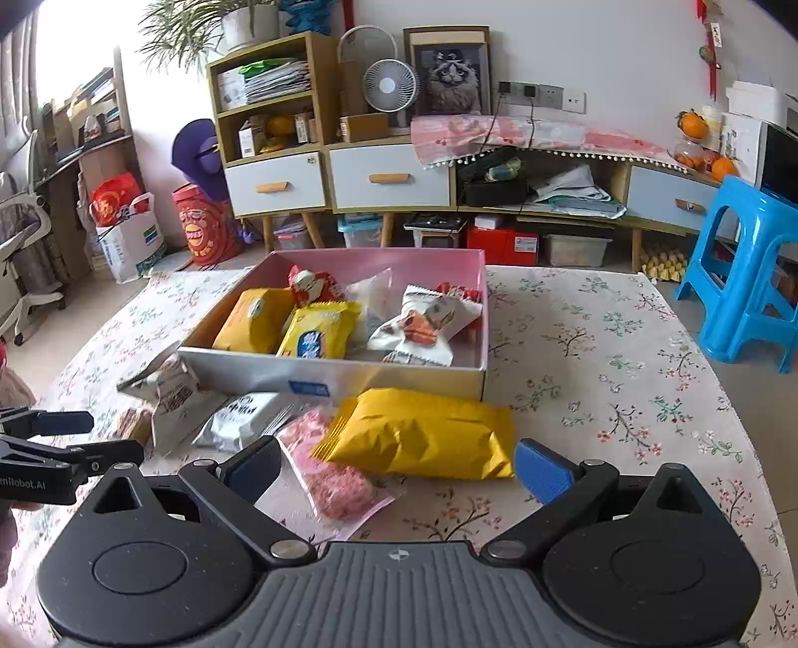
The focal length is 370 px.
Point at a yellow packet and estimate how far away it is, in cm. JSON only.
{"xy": [424, 434], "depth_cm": 20.3}
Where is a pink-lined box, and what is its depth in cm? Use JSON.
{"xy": [482, 319], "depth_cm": 29.8}
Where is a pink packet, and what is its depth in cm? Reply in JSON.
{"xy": [332, 479], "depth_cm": 20.0}
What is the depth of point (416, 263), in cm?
40.2
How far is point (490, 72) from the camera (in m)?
0.972
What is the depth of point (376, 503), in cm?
19.4
